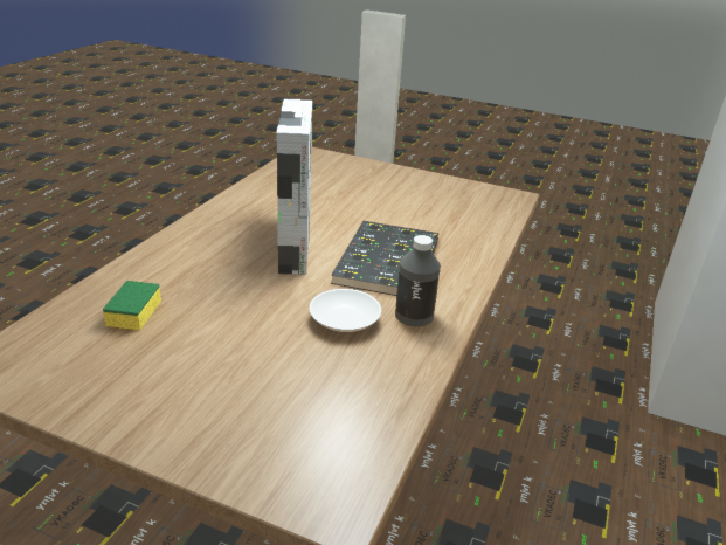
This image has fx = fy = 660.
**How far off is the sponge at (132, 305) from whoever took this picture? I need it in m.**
1.08 metres

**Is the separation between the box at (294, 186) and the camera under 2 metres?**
yes

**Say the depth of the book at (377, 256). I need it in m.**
1.30 metres

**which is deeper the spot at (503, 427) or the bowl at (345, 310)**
the spot at (503, 427)

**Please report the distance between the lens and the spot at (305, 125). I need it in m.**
1.15 metres

